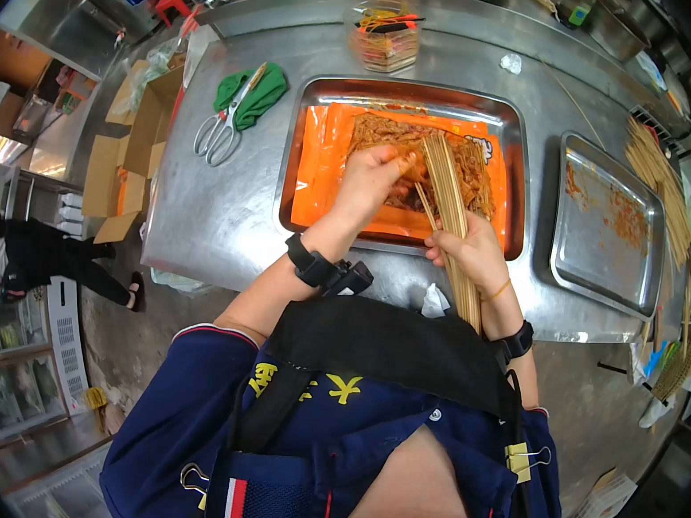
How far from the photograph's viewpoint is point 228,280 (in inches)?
17.87

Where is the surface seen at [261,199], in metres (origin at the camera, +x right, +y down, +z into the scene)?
(-0.144, -0.103, 0.449)

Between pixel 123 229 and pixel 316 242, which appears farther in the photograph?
pixel 123 229

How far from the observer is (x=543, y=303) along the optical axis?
1.228 feet

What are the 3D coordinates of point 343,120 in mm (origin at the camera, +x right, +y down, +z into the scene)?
(-2, -230, 415)

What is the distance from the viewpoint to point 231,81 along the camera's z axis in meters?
0.43

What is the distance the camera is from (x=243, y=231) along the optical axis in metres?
0.45

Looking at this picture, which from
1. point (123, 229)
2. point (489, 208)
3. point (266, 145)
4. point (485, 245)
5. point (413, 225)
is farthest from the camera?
point (123, 229)

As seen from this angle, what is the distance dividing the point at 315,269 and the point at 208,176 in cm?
33.0

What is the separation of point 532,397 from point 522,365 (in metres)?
0.06

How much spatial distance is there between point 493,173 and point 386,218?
194 millimetres

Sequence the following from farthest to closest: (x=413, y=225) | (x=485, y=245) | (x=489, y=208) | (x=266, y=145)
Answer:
(x=266, y=145) > (x=413, y=225) > (x=489, y=208) > (x=485, y=245)

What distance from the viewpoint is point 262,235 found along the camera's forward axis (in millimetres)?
442

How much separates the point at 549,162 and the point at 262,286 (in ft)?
1.73

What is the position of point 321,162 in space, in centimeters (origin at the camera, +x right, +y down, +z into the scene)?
(-3.9, -15.8, 42.9)

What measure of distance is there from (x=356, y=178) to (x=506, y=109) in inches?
13.31

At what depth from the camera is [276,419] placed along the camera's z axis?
0.481 feet

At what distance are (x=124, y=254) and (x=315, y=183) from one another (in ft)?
5.19

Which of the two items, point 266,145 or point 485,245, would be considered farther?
point 266,145

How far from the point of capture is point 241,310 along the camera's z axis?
11.43 inches

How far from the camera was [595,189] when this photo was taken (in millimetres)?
362

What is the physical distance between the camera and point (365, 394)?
17.1 centimetres
